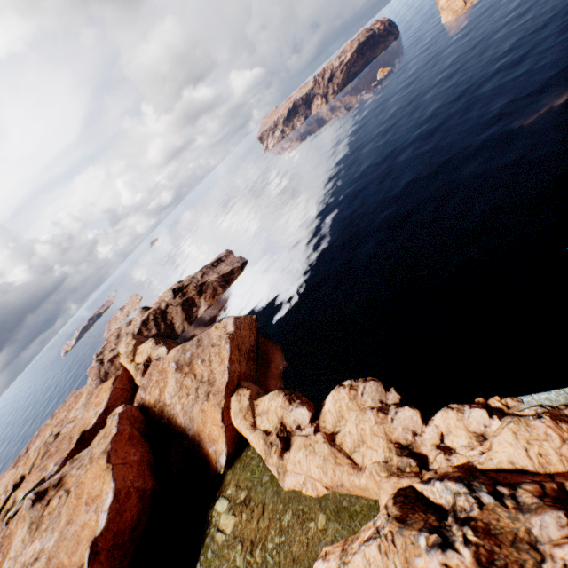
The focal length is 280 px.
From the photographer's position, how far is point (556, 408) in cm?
1872

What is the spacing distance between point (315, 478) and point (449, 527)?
44.7 feet

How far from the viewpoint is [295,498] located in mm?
27141

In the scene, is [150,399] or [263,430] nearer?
[263,430]

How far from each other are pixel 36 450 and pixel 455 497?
81.1m

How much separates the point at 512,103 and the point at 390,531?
65.2 meters

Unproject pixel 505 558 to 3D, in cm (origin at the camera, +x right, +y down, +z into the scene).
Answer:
(981, 1217, 1259)

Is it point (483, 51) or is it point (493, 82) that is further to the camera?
point (483, 51)

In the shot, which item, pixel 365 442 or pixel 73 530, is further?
pixel 73 530

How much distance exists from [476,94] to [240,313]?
225ft

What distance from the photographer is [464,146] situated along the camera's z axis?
1966 inches

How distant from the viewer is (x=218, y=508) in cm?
3136

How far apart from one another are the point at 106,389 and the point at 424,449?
66.8 metres

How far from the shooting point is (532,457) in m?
17.1

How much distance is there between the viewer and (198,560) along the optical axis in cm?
2788

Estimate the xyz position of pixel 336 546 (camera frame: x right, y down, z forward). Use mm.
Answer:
(3989, 19811, 21453)

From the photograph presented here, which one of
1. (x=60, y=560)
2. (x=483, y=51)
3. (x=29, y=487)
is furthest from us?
(x=483, y=51)

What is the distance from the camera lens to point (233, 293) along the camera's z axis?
7456 cm

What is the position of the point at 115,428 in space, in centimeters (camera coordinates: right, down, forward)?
(-2517, 2158, 4250)

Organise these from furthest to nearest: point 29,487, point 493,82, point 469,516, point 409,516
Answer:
point 493,82
point 29,487
point 409,516
point 469,516

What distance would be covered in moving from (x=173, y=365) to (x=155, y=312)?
1358 inches

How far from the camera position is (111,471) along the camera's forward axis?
34.1 m

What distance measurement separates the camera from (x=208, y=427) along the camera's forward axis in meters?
39.0
